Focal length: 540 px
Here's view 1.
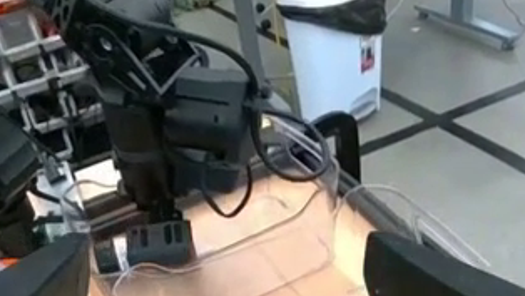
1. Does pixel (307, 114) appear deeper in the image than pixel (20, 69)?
Yes.
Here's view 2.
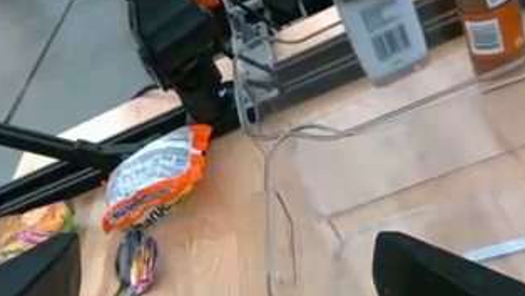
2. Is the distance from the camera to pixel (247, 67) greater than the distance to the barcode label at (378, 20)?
Yes.
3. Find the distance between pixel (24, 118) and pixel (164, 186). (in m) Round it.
3.0
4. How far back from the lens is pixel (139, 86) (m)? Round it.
2.8
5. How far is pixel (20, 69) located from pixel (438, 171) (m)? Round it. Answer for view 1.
1.7
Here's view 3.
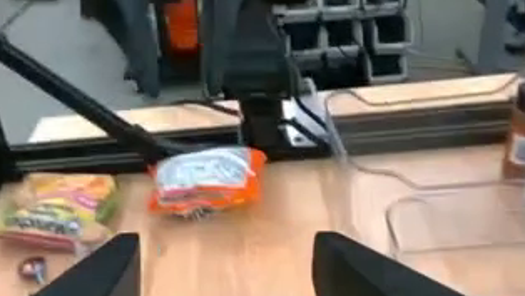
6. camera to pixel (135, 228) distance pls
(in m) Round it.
0.6
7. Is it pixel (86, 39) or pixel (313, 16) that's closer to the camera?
pixel (313, 16)
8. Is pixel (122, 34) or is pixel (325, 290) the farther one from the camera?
pixel (122, 34)
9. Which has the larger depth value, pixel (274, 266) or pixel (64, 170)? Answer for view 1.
pixel (64, 170)
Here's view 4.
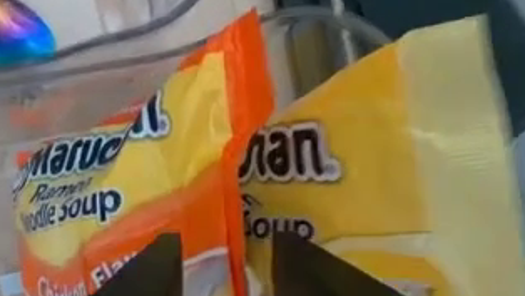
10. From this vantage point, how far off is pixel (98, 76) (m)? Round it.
0.2
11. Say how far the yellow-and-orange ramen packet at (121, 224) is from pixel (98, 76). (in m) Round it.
0.1
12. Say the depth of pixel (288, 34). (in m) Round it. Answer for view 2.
0.7
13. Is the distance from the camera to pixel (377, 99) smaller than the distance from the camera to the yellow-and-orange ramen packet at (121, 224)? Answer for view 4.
Yes.
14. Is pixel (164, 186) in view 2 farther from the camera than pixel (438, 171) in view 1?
No.
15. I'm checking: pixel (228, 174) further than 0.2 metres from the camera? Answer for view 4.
No.
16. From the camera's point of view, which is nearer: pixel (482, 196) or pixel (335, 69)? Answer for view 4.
pixel (482, 196)
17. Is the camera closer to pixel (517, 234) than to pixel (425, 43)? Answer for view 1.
Yes.
